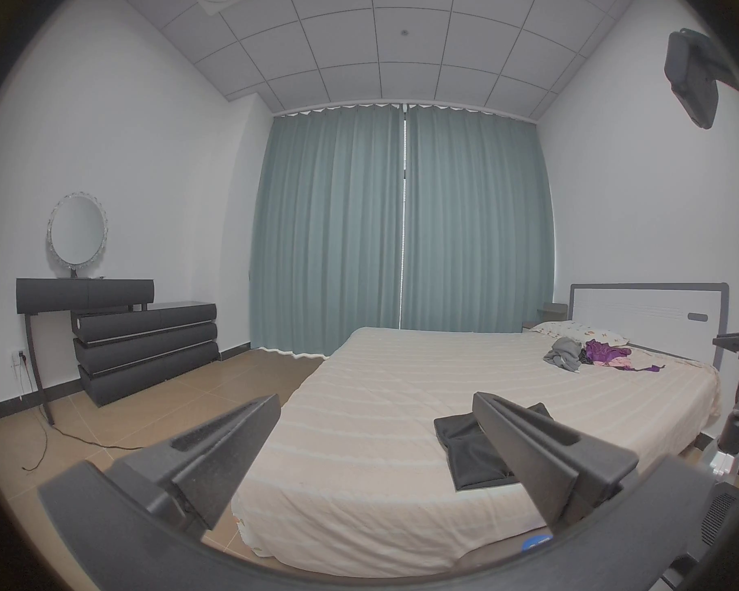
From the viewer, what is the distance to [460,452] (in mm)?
331

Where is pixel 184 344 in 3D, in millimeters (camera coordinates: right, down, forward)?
(-1494, 388, 1347)

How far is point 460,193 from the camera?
185.9 cm

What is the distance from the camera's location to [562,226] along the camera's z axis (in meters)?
1.602

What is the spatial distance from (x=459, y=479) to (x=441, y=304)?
1746 mm

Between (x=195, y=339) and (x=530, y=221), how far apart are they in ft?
11.056

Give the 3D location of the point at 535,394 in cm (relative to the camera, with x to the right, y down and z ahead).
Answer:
(55.0, 33.1, 54.1)

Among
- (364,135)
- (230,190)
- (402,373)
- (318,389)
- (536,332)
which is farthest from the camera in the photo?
(364,135)

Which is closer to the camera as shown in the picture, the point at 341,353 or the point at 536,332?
the point at 341,353

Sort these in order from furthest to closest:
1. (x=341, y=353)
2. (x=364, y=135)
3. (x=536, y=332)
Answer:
(x=364, y=135) → (x=536, y=332) → (x=341, y=353)

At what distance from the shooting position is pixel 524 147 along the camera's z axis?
174.0 cm

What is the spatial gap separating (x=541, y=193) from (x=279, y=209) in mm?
2885

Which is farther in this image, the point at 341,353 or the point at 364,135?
the point at 364,135

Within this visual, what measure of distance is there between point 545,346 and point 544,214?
1573 millimetres

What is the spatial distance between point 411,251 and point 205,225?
2038mm

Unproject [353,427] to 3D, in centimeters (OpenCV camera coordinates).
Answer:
(-3.9, 30.3, 43.4)

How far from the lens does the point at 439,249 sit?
1902 mm

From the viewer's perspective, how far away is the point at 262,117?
186.5 centimetres

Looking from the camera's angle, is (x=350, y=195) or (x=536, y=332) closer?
(x=536, y=332)

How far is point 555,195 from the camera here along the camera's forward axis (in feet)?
5.425

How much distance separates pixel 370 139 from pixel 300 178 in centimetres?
86.4

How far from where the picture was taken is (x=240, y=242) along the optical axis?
6.410 ft

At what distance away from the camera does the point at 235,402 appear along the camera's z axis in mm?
1125
